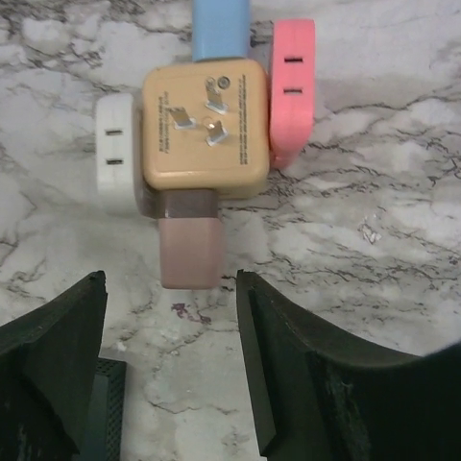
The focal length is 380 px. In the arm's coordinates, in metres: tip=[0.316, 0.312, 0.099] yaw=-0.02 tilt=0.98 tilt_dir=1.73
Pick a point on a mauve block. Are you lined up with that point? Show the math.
Mauve block: at (189, 245)
Going straight down, the gripper lands at: (184, 280)
Gap right in the picture ≈ 0.003 m
Gap up in the picture ≈ 0.015 m
Picture right, in the arm's axes = (cos(yaw), sin(yaw)) = (cos(-0.02), sin(-0.02)) = (1.000, -0.020)
Picture up, in the arm's axes = (-sin(yaw), cos(yaw)) = (0.020, 1.000)
Move = gap right × picture right + gap up × picture up = 0.003 × (1.000, -0.020) + 0.015 × (0.020, 1.000) = (0.003, 0.015) m
New position = tip + move = (0.316, 0.312) + (0.003, 0.015) = (0.319, 0.327) m
Distance to move = √(0.003² + 0.015²) = 0.015 m
Lined up (within 0.02 m)? 0.015 < 0.02, so yes
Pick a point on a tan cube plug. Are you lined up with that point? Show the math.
Tan cube plug: at (204, 125)
Going straight down, the gripper lands at: (184, 280)
Gap right in the picture ≈ 0.011 m
Gap up in the picture ≈ 0.067 m
Picture right, in the arm's axes = (cos(yaw), sin(yaw)) = (cos(-0.02), sin(-0.02)) = (1.000, -0.020)
Picture up, in the arm's axes = (-sin(yaw), cos(yaw)) = (0.020, 1.000)
Move = gap right × picture right + gap up × picture up = 0.011 × (1.000, -0.020) + 0.067 × (0.020, 1.000) = (0.012, 0.067) m
New position = tip + move = (0.316, 0.312) + (0.012, 0.067) = (0.328, 0.379) m
Distance to move = √(0.012² + 0.067²) = 0.068 m
Lined up (within 0.02 m)? 0.068 ≥ 0.02, so no
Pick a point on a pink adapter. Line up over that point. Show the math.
Pink adapter: at (293, 85)
Going straight down, the gripper lands at: (184, 280)
Gap right in the picture ≈ 0.049 m
Gap up in the picture ≈ 0.077 m
Picture right, in the arm's axes = (cos(yaw), sin(yaw)) = (cos(-0.02), sin(-0.02)) = (1.000, -0.020)
Picture up, in the arm's axes = (-sin(yaw), cos(yaw)) = (0.020, 1.000)
Move = gap right × picture right + gap up × picture up = 0.049 × (1.000, -0.020) + 0.077 × (0.020, 1.000) = (0.051, 0.076) m
New position = tip + move = (0.316, 0.312) + (0.051, 0.076) = (0.367, 0.388) m
Distance to move = √(0.051² + 0.076²) = 0.092 m
Already lined up (within 0.02 m)? 0.092 ≥ 0.02, so no
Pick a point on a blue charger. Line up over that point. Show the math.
Blue charger: at (221, 24)
Going straight down, the gripper lands at: (184, 280)
Gap right in the picture ≈ 0.020 m
Gap up in the picture ≈ 0.113 m
Picture right, in the arm's axes = (cos(yaw), sin(yaw)) = (cos(-0.02), sin(-0.02)) = (1.000, -0.020)
Picture up, in the arm's axes = (-sin(yaw), cos(yaw)) = (0.020, 1.000)
Move = gap right × picture right + gap up × picture up = 0.020 × (1.000, -0.020) + 0.113 × (0.020, 1.000) = (0.022, 0.113) m
New position = tip + move = (0.316, 0.312) + (0.022, 0.113) = (0.338, 0.425) m
Distance to move = √(0.022² + 0.113²) = 0.115 m
Already lined up (within 0.02 m)? 0.115 ≥ 0.02, so no
